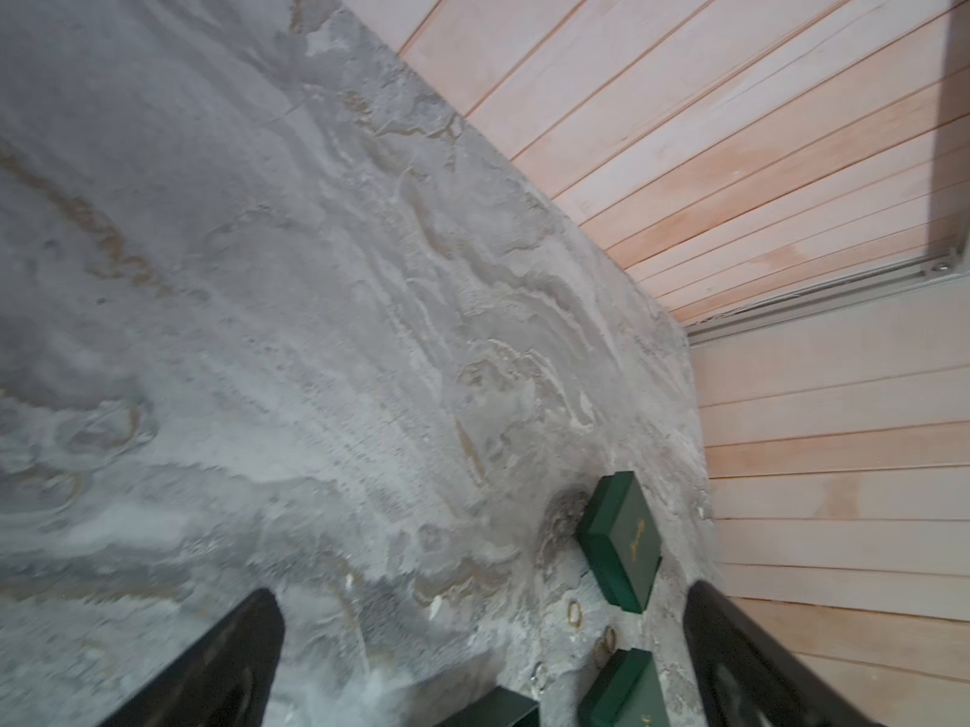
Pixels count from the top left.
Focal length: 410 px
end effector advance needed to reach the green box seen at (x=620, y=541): 19cm
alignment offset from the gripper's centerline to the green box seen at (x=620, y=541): Right: 12cm, then down: 19cm
